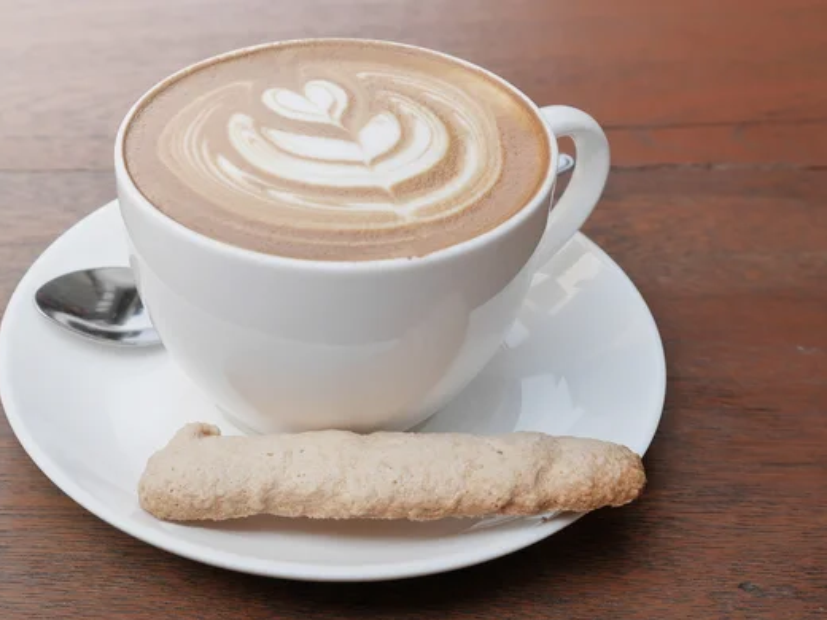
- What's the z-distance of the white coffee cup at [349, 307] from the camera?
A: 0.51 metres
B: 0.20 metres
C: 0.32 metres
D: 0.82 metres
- C
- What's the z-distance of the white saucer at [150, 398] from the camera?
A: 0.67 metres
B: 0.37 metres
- B
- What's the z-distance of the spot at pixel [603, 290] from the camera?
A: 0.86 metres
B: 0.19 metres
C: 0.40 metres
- C
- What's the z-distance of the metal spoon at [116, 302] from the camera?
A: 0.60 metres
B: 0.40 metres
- B
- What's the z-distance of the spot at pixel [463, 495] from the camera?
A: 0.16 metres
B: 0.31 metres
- B
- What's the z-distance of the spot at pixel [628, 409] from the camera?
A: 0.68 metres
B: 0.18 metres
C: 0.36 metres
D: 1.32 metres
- C
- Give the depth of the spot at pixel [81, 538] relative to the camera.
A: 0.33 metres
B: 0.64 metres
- A
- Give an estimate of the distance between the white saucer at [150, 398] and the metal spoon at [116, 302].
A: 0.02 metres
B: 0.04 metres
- B
